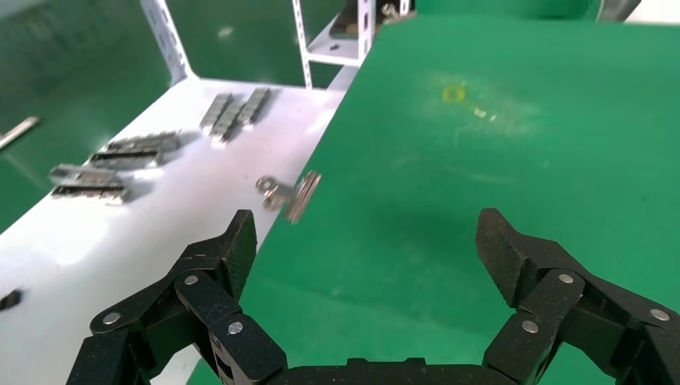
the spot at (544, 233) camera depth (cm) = 33.3
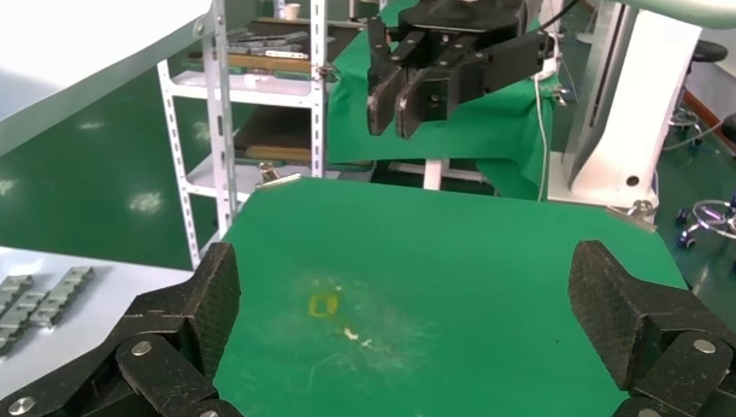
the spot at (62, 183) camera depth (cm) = 226.9
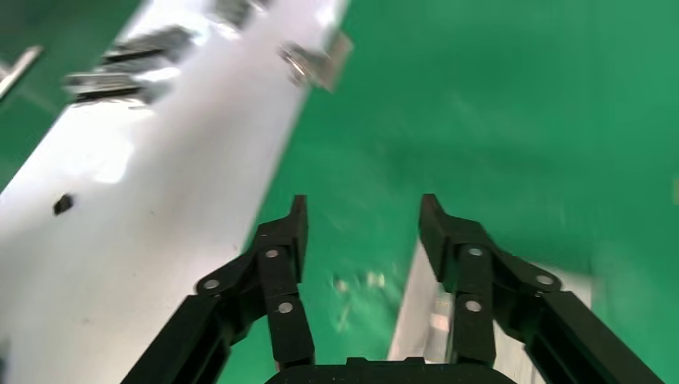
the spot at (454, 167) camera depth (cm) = 25.8
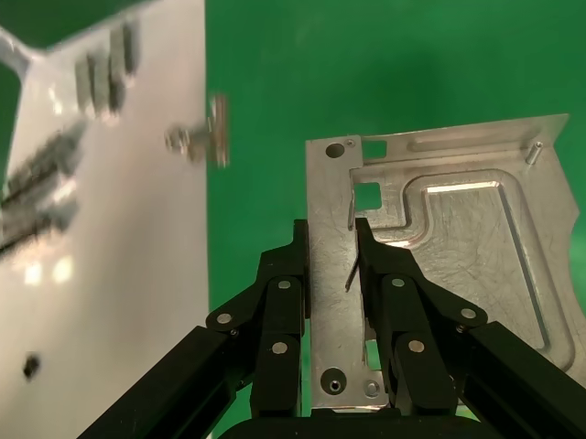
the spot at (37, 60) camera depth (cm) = 71.2
